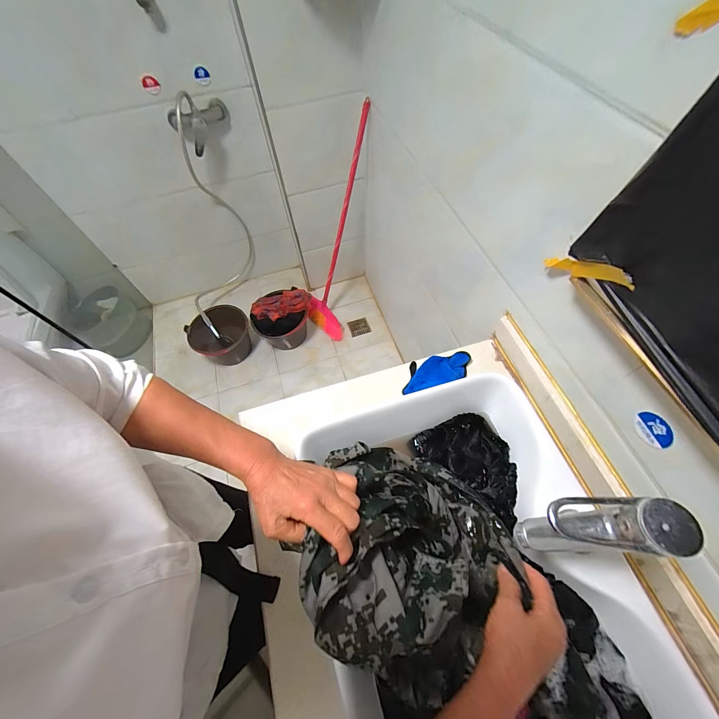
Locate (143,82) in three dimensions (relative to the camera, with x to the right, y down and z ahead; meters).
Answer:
(-0.708, -0.911, 1.022)

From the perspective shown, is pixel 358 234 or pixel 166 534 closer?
pixel 166 534

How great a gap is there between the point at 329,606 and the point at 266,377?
49.82 inches

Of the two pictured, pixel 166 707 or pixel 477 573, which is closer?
pixel 166 707

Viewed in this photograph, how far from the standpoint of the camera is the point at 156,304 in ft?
5.558

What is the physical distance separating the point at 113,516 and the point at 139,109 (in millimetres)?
1410

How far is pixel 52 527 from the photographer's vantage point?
188 mm

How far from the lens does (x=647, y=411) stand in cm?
41.2

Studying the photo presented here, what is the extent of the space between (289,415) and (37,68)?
4.309 ft

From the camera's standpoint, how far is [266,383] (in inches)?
59.42

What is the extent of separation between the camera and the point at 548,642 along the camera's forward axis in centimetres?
30.4

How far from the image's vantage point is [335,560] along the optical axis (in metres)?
0.354

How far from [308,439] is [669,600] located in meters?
0.558

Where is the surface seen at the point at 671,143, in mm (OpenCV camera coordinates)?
(278, -192, 276)

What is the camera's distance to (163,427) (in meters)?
0.366

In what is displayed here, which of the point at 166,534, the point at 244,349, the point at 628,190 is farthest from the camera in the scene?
the point at 244,349

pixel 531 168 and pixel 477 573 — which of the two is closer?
pixel 477 573

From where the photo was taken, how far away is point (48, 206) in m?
1.210

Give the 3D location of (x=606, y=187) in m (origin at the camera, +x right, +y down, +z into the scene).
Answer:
(0.304, -0.211, 0.383)

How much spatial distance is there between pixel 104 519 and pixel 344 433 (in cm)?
31.1

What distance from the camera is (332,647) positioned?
327 mm

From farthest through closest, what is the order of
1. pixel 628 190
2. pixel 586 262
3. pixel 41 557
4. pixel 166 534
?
1. pixel 586 262
2. pixel 628 190
3. pixel 166 534
4. pixel 41 557

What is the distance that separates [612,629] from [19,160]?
1.948 m
